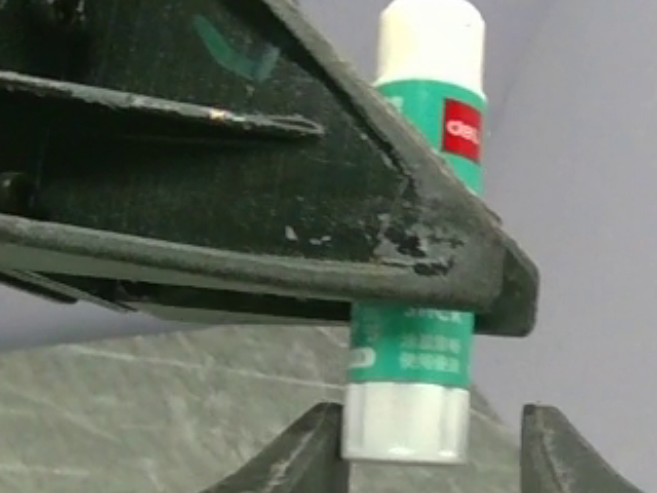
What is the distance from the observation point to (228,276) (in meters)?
0.132

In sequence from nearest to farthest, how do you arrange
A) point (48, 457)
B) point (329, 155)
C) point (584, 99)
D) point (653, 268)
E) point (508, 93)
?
point (329, 155)
point (48, 457)
point (653, 268)
point (584, 99)
point (508, 93)

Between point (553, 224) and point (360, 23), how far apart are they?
0.836 feet

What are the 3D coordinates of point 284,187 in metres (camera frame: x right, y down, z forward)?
(-0.006, -0.008, 0.136)

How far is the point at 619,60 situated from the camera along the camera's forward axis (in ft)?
2.465

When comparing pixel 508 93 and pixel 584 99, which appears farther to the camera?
pixel 508 93

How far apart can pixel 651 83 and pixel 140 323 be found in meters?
0.486

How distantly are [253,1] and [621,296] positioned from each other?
66.9cm

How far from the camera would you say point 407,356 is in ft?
0.429

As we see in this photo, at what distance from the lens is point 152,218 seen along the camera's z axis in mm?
141

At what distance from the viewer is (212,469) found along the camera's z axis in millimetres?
707

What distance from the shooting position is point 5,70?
14.3 centimetres

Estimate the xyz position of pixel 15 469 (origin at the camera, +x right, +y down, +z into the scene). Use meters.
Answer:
(-0.218, 0.158, 0.658)

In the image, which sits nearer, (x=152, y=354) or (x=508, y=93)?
(x=152, y=354)

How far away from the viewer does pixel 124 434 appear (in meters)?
0.710

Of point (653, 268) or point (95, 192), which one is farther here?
point (653, 268)

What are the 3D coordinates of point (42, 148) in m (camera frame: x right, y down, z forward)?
(-0.044, -0.015, 0.149)

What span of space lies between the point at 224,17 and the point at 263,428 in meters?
0.641

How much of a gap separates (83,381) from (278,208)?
0.644 metres

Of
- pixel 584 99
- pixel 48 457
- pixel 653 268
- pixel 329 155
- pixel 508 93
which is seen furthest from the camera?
pixel 508 93

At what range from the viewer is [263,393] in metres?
0.791

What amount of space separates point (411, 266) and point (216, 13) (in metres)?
0.053

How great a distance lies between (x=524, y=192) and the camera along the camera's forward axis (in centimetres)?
84.7
